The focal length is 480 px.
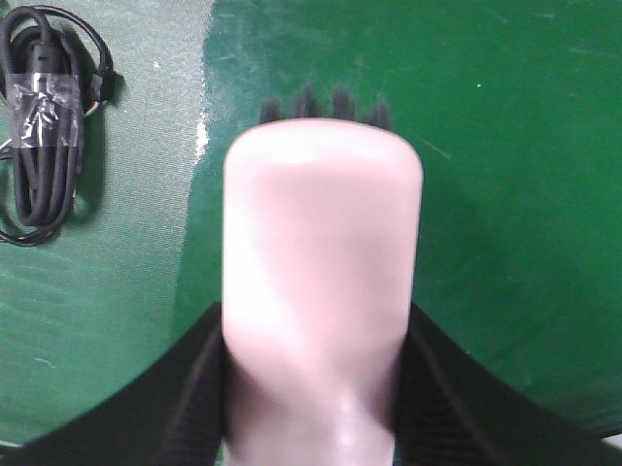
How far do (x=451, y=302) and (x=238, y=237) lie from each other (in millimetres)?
201

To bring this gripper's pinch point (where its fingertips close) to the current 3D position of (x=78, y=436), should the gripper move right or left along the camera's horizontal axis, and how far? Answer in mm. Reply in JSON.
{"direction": "left", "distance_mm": 37}

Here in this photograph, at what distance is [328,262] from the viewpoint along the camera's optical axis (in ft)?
0.317

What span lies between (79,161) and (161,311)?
3.63 inches

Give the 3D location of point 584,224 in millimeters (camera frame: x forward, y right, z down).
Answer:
(265, 149, 4)

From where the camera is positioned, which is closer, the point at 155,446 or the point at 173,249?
the point at 155,446

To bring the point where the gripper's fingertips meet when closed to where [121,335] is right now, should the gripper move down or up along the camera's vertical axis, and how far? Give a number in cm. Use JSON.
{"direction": "down", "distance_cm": 3.7}

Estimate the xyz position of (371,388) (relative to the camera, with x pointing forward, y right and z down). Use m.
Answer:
(0.079, 0.010, 0.028)

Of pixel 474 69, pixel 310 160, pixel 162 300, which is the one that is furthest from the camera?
pixel 162 300

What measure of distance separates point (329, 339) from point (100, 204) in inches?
8.09

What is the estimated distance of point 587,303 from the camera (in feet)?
0.898

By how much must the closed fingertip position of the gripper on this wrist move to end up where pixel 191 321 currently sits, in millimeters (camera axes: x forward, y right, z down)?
(149, -67, 28)

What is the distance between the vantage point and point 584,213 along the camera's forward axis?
0.264m

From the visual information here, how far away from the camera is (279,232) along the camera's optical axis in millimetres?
96

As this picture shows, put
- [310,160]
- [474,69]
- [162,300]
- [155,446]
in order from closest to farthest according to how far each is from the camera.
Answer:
[155,446] → [310,160] → [474,69] → [162,300]

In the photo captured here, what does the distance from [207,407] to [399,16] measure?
21.9 cm

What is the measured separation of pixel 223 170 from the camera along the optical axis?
259 mm

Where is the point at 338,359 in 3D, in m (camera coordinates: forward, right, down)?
(0.089, 0.005, 0.026)

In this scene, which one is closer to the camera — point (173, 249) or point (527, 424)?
point (527, 424)

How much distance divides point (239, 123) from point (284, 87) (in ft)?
0.099

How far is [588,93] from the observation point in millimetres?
255

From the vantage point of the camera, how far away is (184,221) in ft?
0.873

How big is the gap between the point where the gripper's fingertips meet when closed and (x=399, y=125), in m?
0.164

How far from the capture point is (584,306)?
0.899 feet

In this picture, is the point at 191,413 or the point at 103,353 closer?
the point at 191,413

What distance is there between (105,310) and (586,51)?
294 millimetres

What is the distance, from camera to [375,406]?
0.073m
